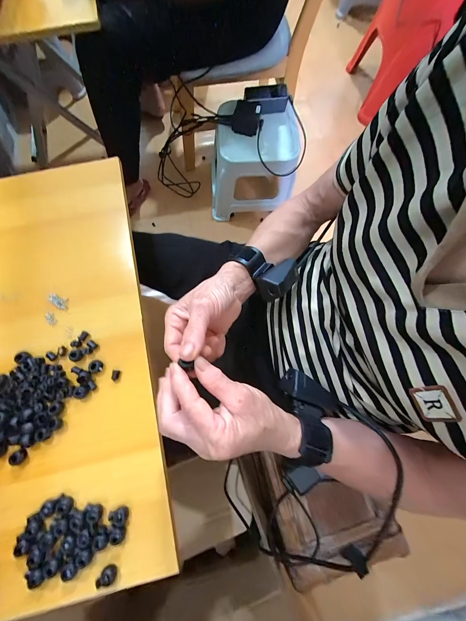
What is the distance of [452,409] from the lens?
187mm

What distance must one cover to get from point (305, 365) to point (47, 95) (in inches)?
59.88

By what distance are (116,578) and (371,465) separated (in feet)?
1.003

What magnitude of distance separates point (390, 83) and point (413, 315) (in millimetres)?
1295

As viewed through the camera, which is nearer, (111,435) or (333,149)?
(111,435)

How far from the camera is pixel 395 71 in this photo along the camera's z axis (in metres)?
0.915

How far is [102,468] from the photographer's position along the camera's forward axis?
0.298m

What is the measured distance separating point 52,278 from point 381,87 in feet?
4.588

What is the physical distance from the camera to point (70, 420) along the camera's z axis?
300 mm

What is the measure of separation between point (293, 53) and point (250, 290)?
2.656ft

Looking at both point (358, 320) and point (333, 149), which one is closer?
point (358, 320)

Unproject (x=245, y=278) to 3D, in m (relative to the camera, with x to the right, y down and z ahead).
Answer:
(0.015, -0.044, 0.301)

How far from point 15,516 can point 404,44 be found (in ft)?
5.428

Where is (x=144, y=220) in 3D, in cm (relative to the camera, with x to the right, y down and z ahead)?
(-35.6, -36.9, 88.9)

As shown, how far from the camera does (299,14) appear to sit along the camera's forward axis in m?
0.573

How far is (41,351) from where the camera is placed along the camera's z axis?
0.312 metres

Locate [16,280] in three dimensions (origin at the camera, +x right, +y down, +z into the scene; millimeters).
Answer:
(-330, -48, 332)

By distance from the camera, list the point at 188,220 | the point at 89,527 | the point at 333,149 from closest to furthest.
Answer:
the point at 89,527 → the point at 188,220 → the point at 333,149

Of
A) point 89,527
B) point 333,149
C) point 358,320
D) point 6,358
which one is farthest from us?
point 333,149

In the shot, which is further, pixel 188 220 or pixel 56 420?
pixel 188 220

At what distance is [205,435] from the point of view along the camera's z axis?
7.90 inches

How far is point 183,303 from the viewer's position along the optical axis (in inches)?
10.45

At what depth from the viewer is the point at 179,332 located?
0.259 meters
